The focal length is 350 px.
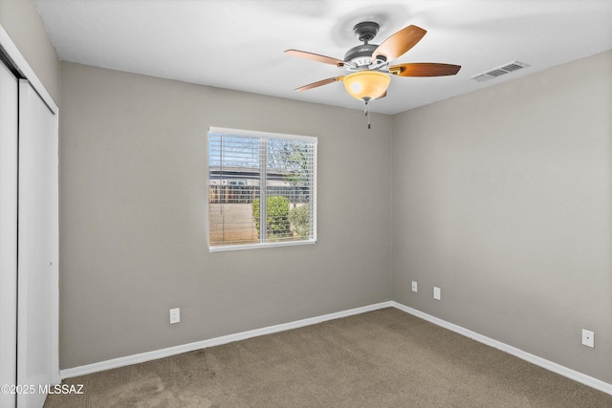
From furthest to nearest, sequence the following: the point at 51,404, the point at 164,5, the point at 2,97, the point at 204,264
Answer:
1. the point at 204,264
2. the point at 51,404
3. the point at 164,5
4. the point at 2,97

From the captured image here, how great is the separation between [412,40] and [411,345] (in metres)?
2.72

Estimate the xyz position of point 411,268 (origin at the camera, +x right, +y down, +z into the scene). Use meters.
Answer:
(1.26, 0.77, 4.19)

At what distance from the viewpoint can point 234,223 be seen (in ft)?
11.4

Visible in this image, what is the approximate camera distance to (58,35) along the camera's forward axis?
7.48 ft

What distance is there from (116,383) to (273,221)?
1.93 metres

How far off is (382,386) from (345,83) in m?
2.16

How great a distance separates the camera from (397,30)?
7.23 feet

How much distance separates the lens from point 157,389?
2570 mm

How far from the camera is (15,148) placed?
5.93 ft

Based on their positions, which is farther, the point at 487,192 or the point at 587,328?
the point at 487,192

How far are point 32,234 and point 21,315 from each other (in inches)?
18.1

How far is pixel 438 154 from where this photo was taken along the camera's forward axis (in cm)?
385

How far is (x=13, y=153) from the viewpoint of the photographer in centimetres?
178

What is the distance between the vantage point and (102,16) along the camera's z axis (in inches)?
80.7

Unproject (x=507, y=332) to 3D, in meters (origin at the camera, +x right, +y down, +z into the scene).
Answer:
(1.82, 1.17, 3.19)

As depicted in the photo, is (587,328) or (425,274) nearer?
(587,328)

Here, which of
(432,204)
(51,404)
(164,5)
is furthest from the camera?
(432,204)

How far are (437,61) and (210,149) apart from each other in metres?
2.09

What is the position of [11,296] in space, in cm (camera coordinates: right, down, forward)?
(-147, 47, 176)

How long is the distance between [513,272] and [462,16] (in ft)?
7.36

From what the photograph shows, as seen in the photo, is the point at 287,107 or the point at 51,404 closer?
the point at 51,404

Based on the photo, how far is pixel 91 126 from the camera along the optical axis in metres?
2.79
